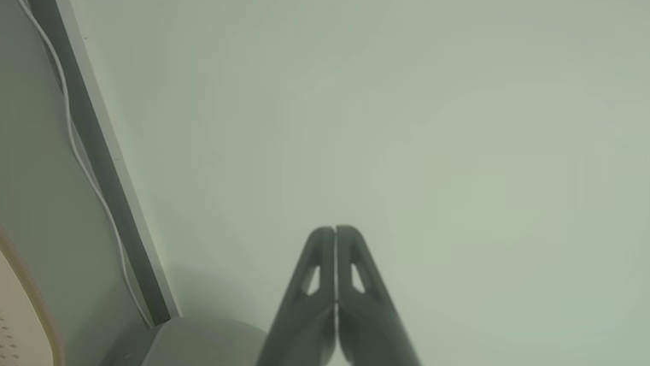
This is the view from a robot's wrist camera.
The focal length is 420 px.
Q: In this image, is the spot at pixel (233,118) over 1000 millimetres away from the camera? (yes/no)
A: No
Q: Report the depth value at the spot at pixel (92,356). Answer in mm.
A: About 756 millimetres
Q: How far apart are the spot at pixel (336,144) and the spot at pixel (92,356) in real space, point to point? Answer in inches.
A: About 23.4 inches
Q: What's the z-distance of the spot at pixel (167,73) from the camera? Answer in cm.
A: About 71.5 centimetres
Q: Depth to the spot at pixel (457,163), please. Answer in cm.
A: About 73.2 centimetres
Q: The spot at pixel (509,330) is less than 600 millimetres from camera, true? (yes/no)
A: No
